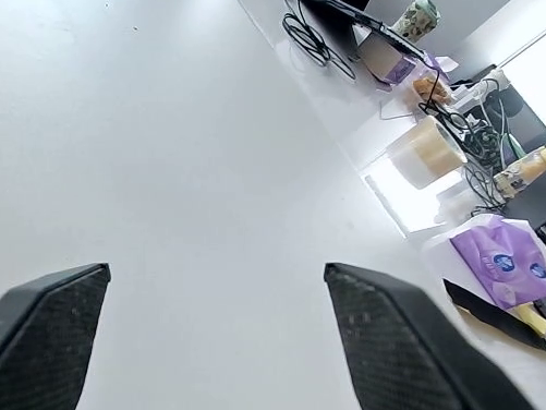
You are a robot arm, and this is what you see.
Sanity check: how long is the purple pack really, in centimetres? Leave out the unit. 11.5
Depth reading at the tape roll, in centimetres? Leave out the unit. 58.6
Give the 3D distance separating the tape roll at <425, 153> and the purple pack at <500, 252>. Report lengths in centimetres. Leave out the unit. 23.6
